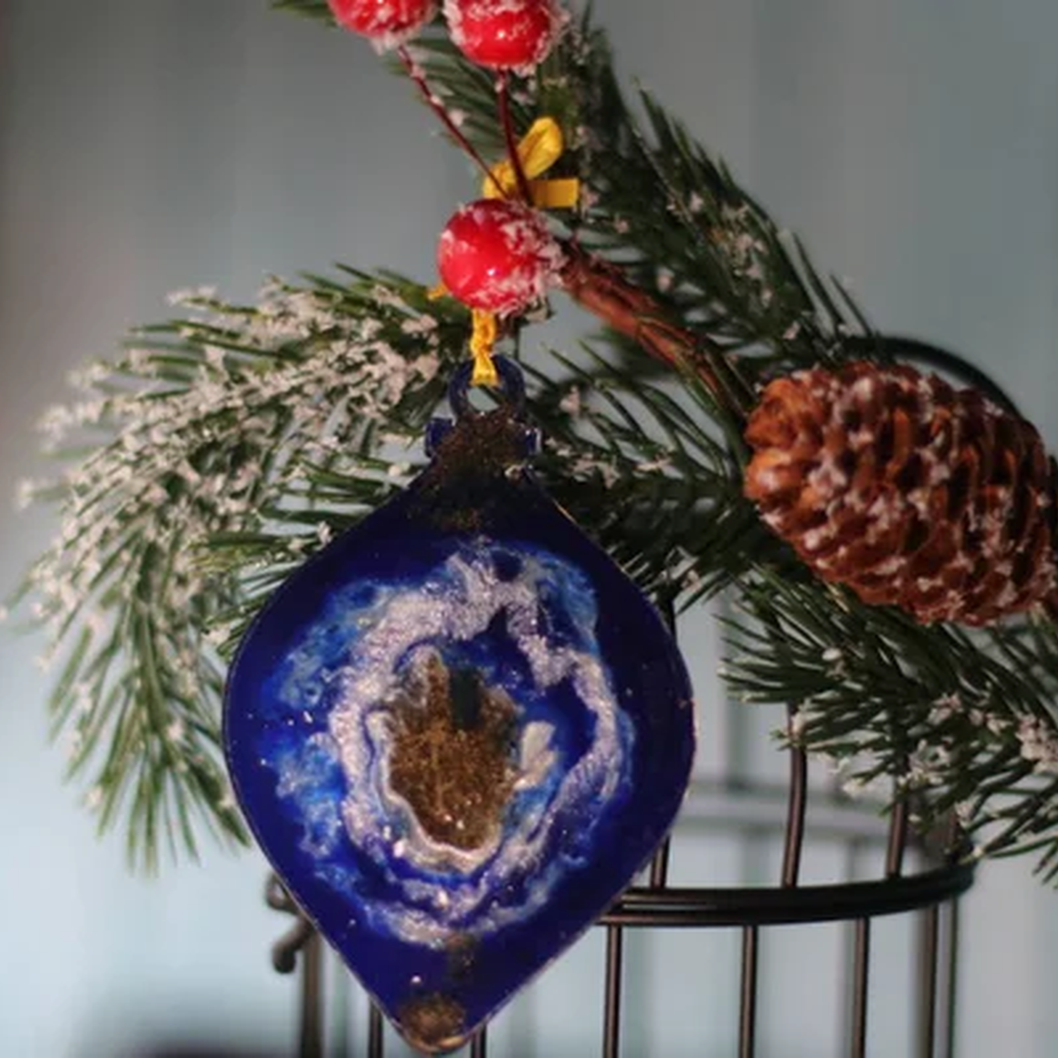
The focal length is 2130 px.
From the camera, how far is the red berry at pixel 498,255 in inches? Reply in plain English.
Looks like 9.1 inches.
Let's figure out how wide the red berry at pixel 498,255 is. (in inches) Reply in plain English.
Approximately 0.5 inches.
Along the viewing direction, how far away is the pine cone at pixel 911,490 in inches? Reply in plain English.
The camera is 8.4 inches from the pine cone at pixel 911,490.
